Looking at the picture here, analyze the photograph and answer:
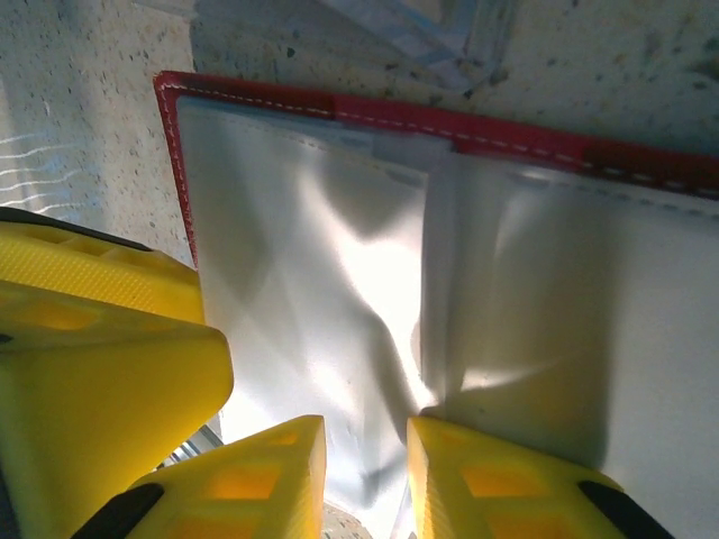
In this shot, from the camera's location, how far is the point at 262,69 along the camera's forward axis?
0.089 metres

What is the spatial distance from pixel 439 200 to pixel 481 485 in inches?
1.80

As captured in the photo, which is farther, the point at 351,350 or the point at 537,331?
the point at 351,350

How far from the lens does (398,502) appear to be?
0.106 m

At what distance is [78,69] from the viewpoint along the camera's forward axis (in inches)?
6.21

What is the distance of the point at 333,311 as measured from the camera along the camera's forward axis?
0.091 m

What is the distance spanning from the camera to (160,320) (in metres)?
0.083

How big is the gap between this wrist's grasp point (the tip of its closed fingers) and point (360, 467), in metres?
0.020

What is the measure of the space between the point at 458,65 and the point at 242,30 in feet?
0.170

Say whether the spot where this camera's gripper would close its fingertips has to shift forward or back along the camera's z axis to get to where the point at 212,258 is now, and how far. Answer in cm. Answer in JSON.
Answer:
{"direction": "forward", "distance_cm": 1.8}

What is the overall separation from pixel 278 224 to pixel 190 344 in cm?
2.9

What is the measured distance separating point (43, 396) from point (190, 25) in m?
0.085

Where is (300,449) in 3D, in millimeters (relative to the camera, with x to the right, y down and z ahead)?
(-10, 29, 73)

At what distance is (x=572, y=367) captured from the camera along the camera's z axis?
0.204 ft

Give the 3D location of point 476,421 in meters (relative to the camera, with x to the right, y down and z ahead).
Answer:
(0.021, 0.026, 0.078)

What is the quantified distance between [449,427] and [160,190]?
0.122 metres

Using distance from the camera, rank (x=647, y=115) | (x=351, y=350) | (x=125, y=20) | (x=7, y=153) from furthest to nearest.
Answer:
(x=7, y=153), (x=125, y=20), (x=351, y=350), (x=647, y=115)

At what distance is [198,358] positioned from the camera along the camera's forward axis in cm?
8.2

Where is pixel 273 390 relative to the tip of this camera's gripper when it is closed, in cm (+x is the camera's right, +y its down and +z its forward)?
(-2.5, -0.3, 2.7)

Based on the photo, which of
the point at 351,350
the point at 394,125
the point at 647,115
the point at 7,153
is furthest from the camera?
the point at 7,153

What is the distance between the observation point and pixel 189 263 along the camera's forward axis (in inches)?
6.10

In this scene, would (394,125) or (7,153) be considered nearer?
(394,125)

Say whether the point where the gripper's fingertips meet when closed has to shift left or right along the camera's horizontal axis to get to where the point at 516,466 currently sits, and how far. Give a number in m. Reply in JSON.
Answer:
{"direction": "right", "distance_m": 0.023}

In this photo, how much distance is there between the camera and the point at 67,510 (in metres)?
0.065

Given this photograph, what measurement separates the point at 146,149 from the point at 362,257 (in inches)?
4.00

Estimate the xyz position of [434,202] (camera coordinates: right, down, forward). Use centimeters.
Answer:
(1.1, -1.1, 6.6)

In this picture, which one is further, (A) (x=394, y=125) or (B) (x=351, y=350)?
(B) (x=351, y=350)
